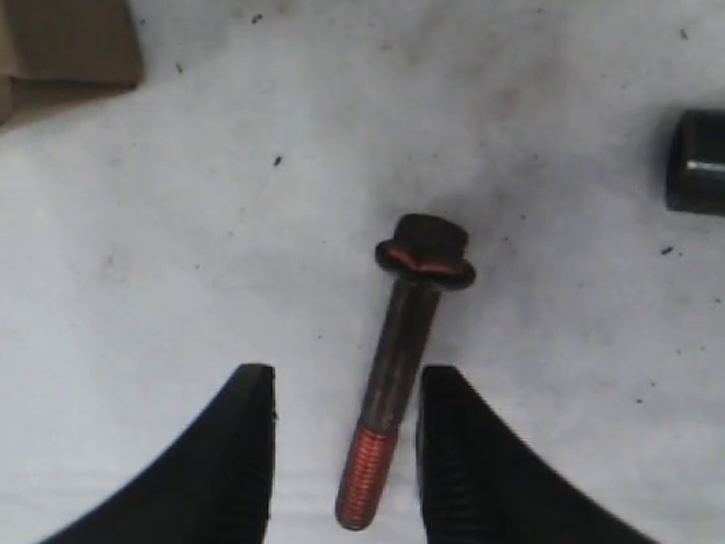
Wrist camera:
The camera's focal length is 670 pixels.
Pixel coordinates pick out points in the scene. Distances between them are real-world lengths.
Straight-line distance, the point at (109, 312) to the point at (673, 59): 0.14 metres.
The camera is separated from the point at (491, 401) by 0.15 metres.
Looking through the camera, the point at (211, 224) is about 0.16 metres away.
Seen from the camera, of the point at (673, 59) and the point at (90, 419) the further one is the point at (90, 419).
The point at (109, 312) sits 0.17 metres from the camera.
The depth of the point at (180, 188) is 0.16 metres.
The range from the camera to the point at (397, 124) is 0.14 metres.
